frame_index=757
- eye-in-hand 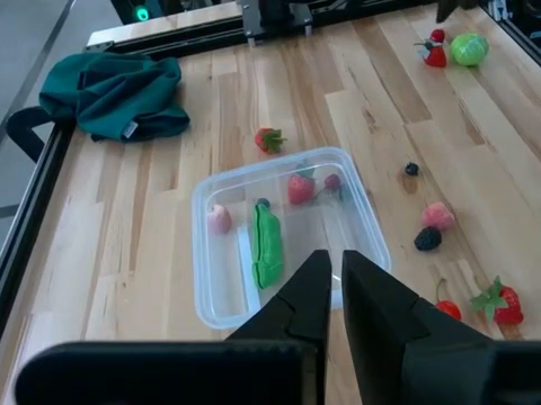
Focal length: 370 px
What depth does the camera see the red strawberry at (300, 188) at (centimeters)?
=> 44.0
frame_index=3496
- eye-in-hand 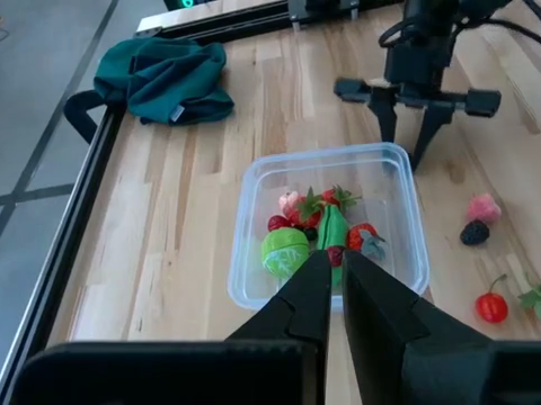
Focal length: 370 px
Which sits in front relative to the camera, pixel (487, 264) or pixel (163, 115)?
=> pixel (487, 264)
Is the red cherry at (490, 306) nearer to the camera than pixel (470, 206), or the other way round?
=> red cherry at (490, 306)
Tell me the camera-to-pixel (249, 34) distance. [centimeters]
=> 69.3
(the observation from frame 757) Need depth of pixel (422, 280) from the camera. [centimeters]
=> 35.2
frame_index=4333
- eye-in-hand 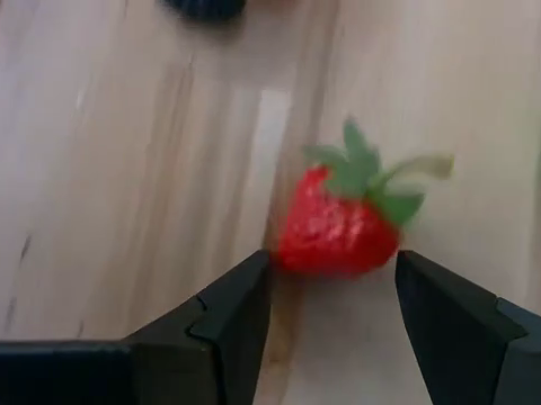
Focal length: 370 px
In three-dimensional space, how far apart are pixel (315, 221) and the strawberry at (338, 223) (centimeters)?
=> 0.6
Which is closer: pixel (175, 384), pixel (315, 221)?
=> pixel (175, 384)
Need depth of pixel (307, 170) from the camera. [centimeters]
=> 10.9
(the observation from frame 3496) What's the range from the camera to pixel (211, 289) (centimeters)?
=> 38.7
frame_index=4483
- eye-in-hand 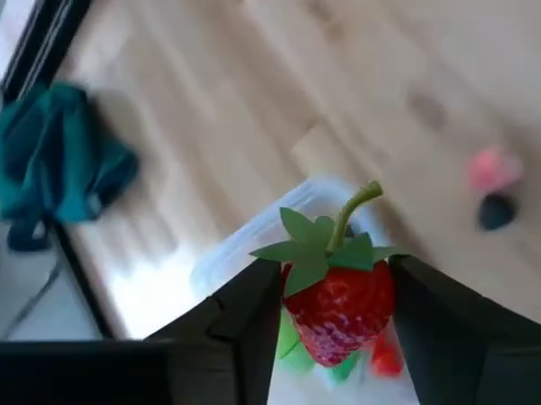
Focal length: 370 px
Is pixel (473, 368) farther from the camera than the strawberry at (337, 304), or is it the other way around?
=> strawberry at (337, 304)
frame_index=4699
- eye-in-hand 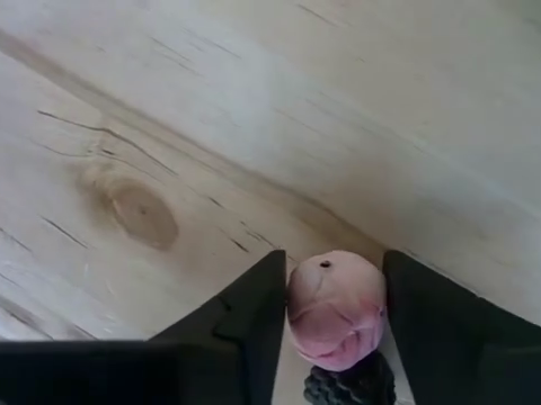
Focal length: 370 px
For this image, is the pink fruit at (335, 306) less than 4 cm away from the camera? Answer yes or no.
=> No
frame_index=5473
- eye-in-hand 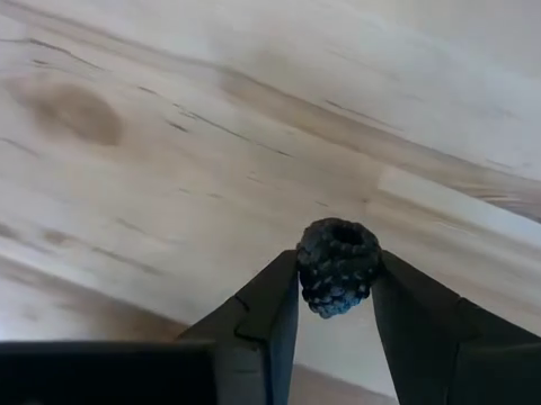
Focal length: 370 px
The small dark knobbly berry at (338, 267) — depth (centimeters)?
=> 9.2
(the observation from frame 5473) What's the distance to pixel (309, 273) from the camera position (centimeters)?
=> 9.5
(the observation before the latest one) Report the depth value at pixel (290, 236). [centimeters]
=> 11.1
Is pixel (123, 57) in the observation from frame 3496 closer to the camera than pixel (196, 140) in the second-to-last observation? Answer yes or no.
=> No
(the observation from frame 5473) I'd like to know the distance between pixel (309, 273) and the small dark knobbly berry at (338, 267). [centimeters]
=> 0.8
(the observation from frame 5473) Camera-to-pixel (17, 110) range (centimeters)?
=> 13.3
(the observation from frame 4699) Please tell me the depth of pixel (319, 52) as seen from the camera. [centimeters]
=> 10.4
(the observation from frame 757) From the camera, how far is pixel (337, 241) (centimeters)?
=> 40.3
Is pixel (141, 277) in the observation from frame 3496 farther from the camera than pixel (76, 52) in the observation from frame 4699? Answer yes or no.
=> Yes
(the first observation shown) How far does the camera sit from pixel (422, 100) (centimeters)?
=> 51.7
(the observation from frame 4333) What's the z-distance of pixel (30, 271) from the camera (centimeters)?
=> 10.3
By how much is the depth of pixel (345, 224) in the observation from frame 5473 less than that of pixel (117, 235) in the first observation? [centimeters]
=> 38.5
